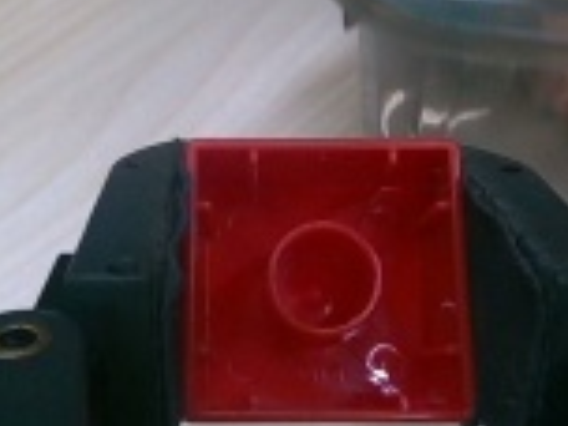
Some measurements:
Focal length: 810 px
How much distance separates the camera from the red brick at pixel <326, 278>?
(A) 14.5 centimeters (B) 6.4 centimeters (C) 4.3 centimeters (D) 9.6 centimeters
D
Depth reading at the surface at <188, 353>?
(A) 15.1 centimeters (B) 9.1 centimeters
B
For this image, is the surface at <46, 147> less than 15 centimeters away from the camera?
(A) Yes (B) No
B
